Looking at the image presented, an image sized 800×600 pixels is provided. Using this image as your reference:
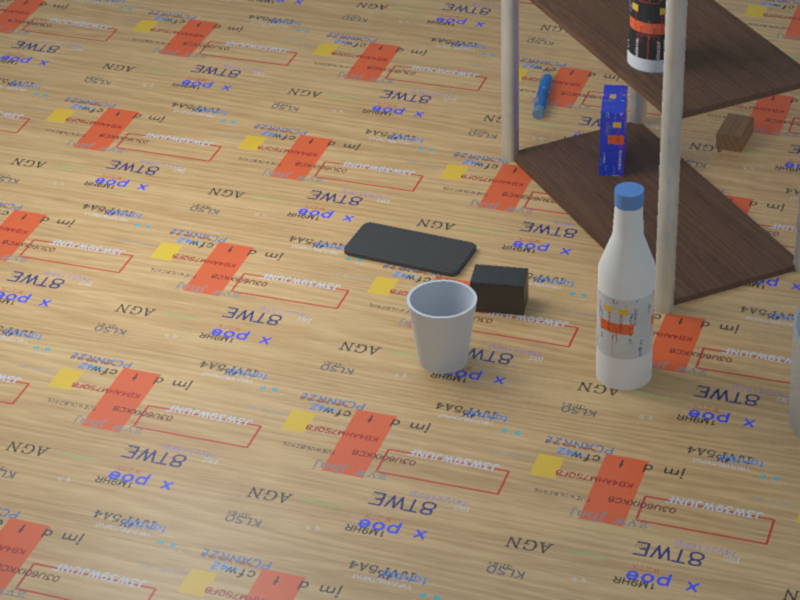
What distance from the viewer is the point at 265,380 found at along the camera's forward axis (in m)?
2.418

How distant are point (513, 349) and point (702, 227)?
0.330 meters

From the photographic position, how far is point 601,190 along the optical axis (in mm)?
2718

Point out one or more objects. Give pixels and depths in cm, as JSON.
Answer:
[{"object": "cup", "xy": [442, 323], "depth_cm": 237.0}, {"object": "box", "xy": [613, 130], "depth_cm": 271.0}]

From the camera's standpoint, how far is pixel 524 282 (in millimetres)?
2492

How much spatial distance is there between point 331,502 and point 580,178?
26.84 inches

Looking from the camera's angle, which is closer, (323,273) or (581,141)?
(323,273)

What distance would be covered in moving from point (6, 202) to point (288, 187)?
348 mm

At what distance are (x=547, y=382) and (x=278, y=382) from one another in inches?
11.44

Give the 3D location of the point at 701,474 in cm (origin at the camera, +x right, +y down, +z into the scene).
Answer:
(30.5, 17.7, 225.8)

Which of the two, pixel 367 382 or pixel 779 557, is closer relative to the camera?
pixel 779 557

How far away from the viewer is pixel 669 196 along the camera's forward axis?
2419 mm

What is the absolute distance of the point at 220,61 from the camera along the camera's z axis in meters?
3.052

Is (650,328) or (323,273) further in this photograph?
(323,273)

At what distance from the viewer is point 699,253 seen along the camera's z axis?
2.592 metres

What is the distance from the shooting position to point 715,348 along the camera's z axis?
2.444 metres

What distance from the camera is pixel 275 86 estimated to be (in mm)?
2986

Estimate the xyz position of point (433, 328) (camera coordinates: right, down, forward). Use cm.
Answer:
(3.6, 3.0, 237.7)
